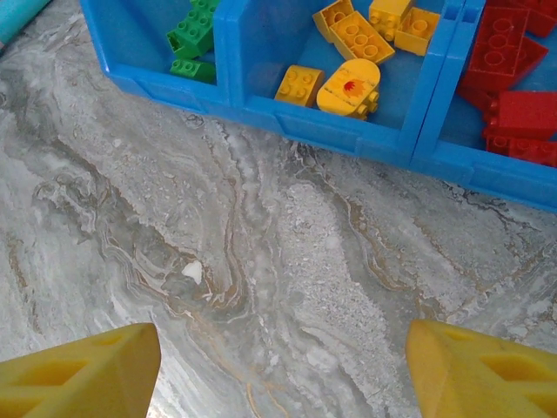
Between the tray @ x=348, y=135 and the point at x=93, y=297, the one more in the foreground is the tray @ x=348, y=135.
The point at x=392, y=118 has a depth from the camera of 0.31m.
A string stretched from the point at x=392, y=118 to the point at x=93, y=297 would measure 0.33m.
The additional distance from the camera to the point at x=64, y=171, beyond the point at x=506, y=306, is 0.13m.
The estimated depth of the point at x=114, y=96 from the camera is 0.40m.
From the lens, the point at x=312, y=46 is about 0.35m away.
